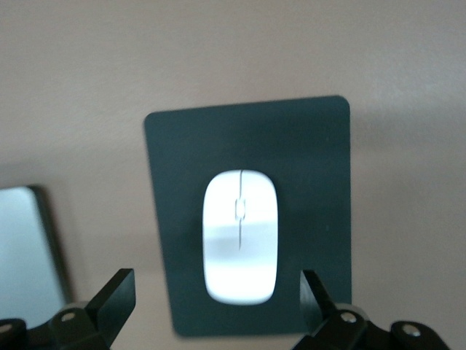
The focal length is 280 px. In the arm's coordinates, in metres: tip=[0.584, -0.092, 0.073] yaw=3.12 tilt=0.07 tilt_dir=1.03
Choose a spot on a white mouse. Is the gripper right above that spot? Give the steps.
White mouse: pixel (239, 235)
Going straight down, the gripper lands at: (224, 250)
Error right in the image ≈ 0.012 m
Error up in the image ≈ 0.012 m
Image right, in the arm's axes = (cos(yaw), sin(yaw)) = (cos(3.12), sin(3.12)) = (-1.000, 0.022)
Image up, in the arm's axes = (-sin(yaw), cos(yaw)) = (-0.022, -1.000)
Move = error right × image right + error up × image up = 0.012 × (-1.000, 0.022) + 0.012 × (-0.022, -1.000) = (-0.012, -0.012) m
Target = tip + move = (0.584, -0.092) + (-0.012, -0.012) = (0.572, -0.104) m
Length of the move = √((-0.012)² + (-0.012)²) = 0.017 m
Lined up (within 0.02 m)? 0.017 < 0.02, so yes
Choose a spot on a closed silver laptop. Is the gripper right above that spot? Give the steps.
Closed silver laptop: pixel (25, 248)
Going straight down, the gripper lands at: (224, 250)
Error right in the image ≈ -0.171 m
Error up in the image ≈ -0.006 m
Image right, in the arm's axes = (cos(yaw), sin(yaw)) = (cos(3.12), sin(3.12)) = (-1.000, 0.022)
Image up, in the arm's axes = (-sin(yaw), cos(yaw)) = (-0.022, -1.000)
Move = error right × image right + error up × image up = -0.171 × (-1.000, 0.022) + (-0.006) × (-0.022, -1.000) = (0.171, 0.002) m
Target = tip + move = (0.584, -0.092) + (0.171, 0.002) = (0.755, -0.090) m
Length of the move = √(0.171² + 0.002²) = 0.171 m
Lined up (within 0.02 m)? 0.171 ≥ 0.02, so no
